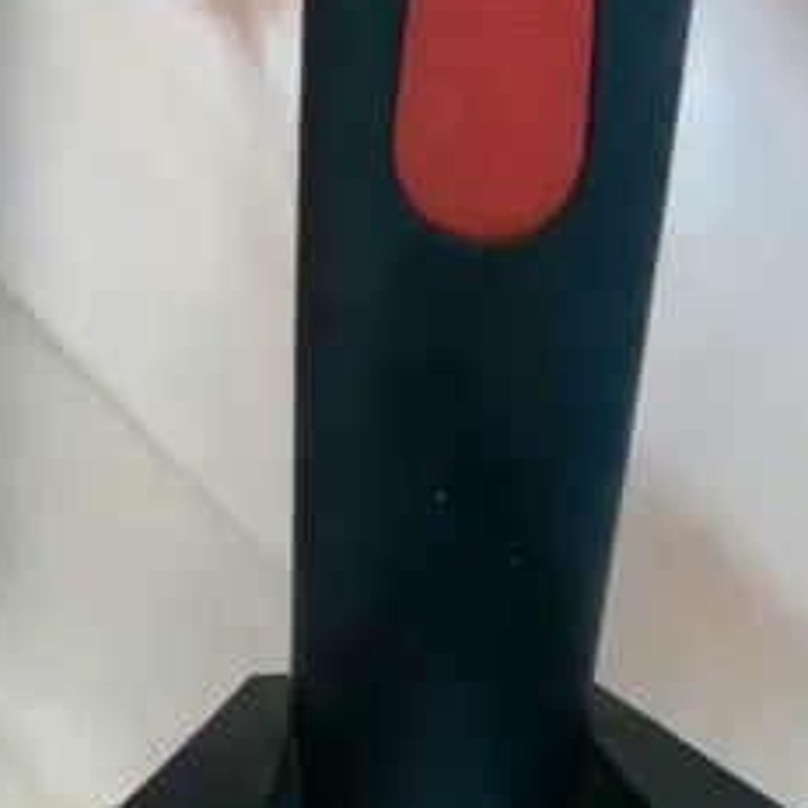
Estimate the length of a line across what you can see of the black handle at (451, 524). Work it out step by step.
Physical span: about 2.4 cm
Edge pixels: (297, 518), (612, 532)
Span in pixels = sqrt((612 - 297)^2 + (532 - 518)^2) = 315 px
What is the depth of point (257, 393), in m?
0.148
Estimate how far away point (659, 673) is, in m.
0.145
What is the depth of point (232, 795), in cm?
7.8
